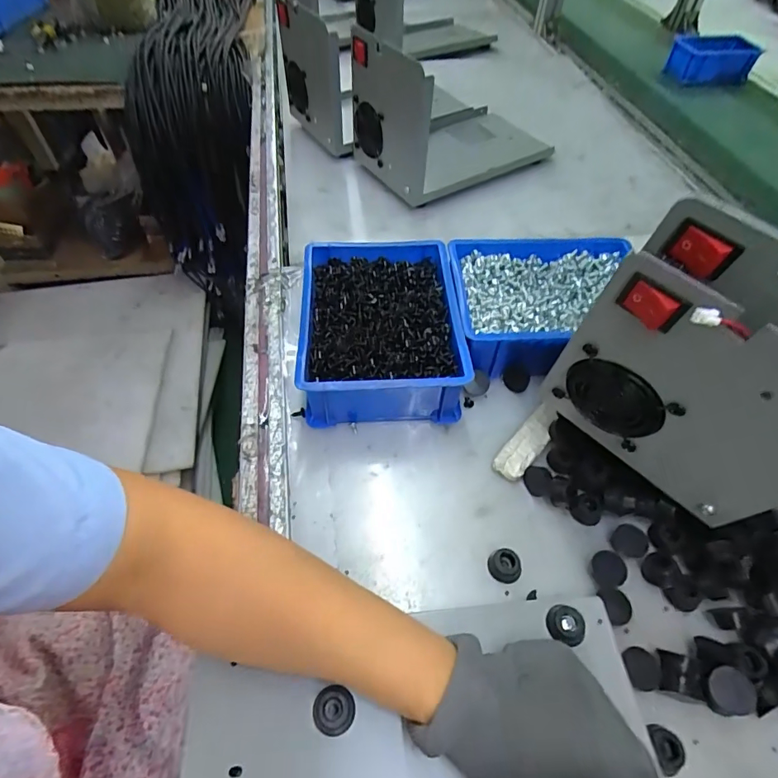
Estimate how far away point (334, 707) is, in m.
0.274
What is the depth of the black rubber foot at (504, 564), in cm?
34.6
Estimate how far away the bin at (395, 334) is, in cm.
46.3
